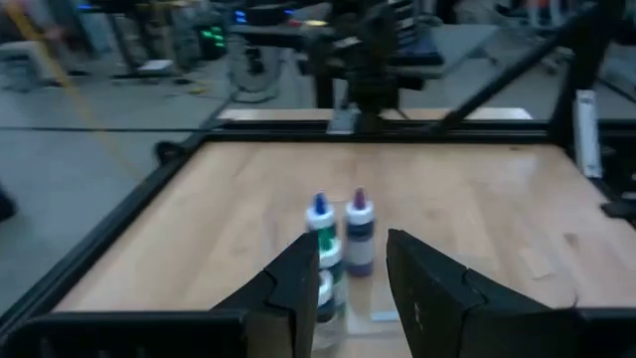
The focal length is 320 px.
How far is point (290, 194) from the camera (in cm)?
54.0
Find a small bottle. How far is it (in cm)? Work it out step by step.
Location: (361, 215)
Edges: (345, 231), (372, 232)
Apparent span = sqrt((372 - 345)^2 + (232 - 231)^2) = 27 px
Physical span: about 2.9 cm
Depth = focal length * physical span / apparent span = 320 * 2.9 / 27 = 34.4 cm
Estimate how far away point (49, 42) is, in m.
3.729
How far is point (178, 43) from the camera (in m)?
4.132
